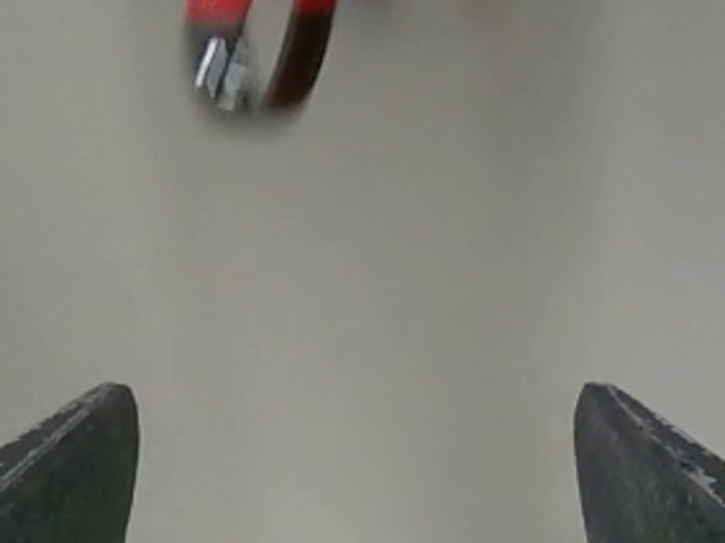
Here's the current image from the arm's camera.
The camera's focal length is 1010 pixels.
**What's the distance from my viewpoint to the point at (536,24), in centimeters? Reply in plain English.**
It's 26.6cm away.

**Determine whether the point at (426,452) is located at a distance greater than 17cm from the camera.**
yes

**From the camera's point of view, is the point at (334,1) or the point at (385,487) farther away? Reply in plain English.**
The farther one is the point at (385,487).

